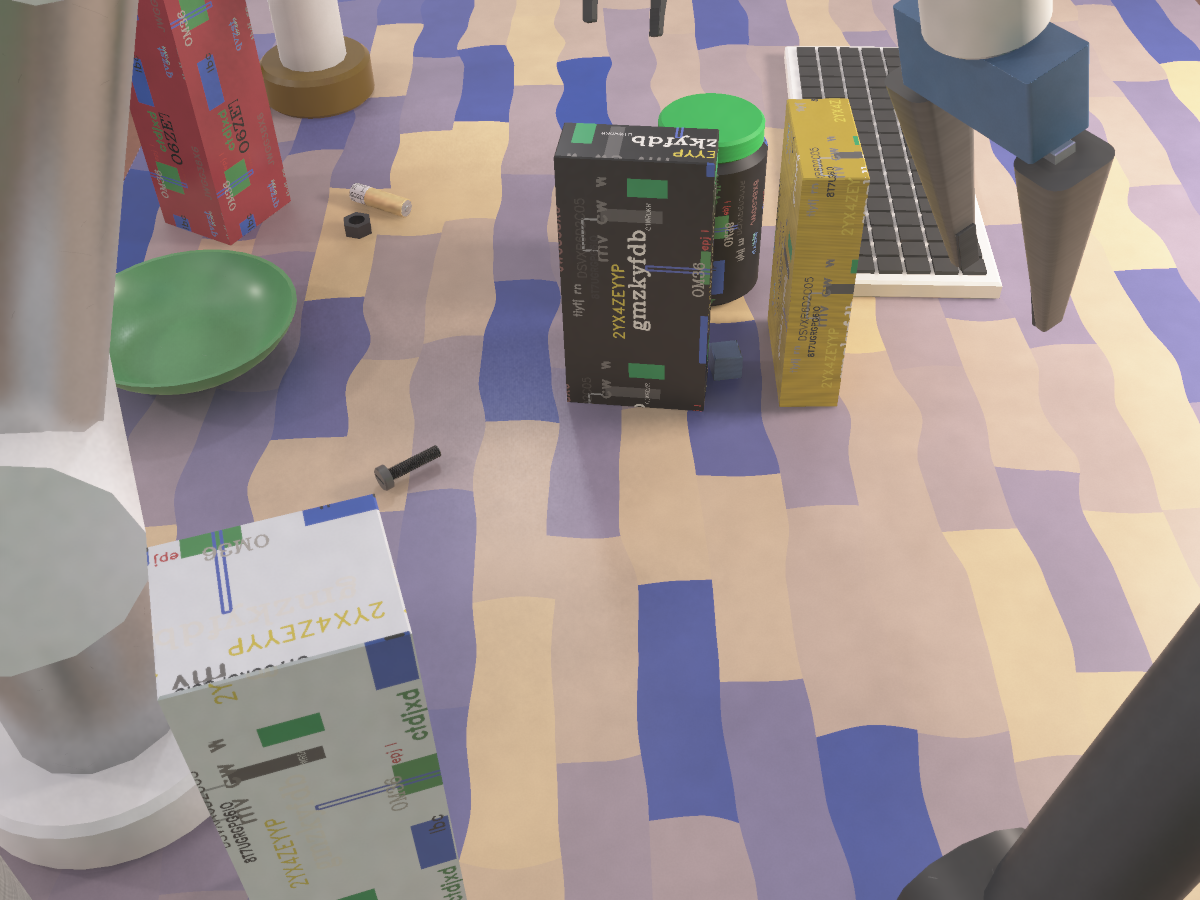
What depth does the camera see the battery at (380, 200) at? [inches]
Roughly 37.0 inches
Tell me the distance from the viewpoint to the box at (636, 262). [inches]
Roughly 27.7 inches
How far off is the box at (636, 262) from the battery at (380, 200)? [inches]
Roughly 12.4 inches
